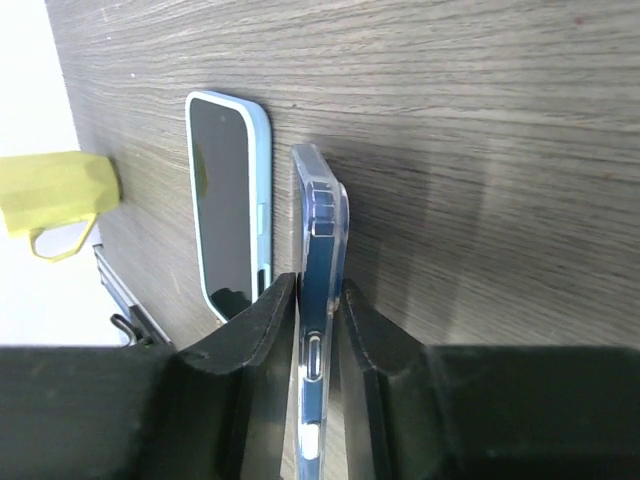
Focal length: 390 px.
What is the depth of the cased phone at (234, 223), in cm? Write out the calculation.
Physical size ≈ 11.6 cm
Endpoints: (226, 95), (240, 295)
Size in the image = √((240 - 226)² + (295 - 95)²) = 200 px
Distance from the camera = focal length · physical size / size in the image = 390 · 11.6 / 200 = 22.6 cm
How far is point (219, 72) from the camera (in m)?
0.216
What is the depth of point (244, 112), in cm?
18.4
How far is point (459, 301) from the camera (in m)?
0.135
